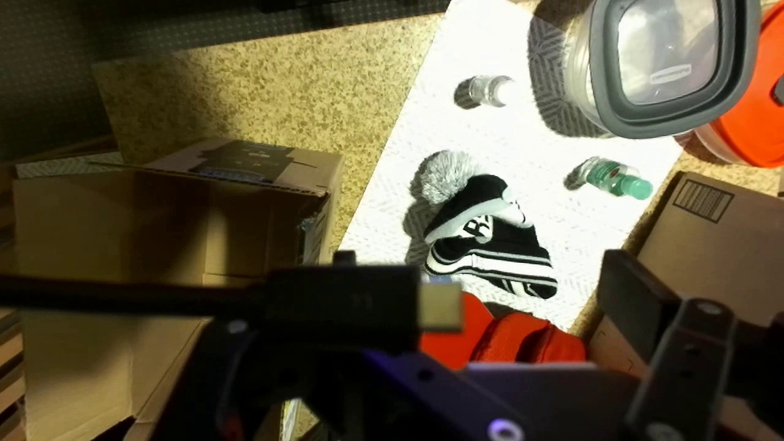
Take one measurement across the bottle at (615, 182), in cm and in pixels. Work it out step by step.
Real size ≈ 3.6 cm
Edge pixels: (611, 193), (622, 164)
Apparent size = √((622 - 611)² + (193 - 164)²) = 31 px
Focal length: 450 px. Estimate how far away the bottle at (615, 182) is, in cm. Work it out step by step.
Distance = focal length × real size / apparent size = 450 × 3.6 / 31 = 52.3 cm
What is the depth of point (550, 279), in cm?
57.7
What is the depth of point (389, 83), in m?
0.541
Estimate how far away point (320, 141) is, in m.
0.553
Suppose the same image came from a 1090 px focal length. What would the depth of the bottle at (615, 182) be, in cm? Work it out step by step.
Distance = focal length × real size / apparent size = 1090 × 3.6 / 31 = 126.6 cm
